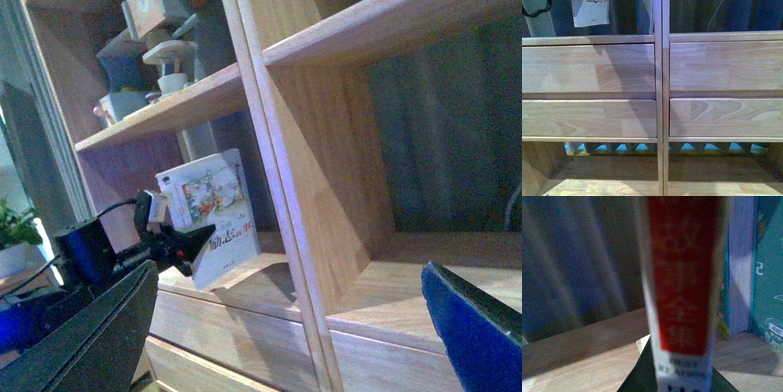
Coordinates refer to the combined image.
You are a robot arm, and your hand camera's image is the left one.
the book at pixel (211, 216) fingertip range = 16.0 inches
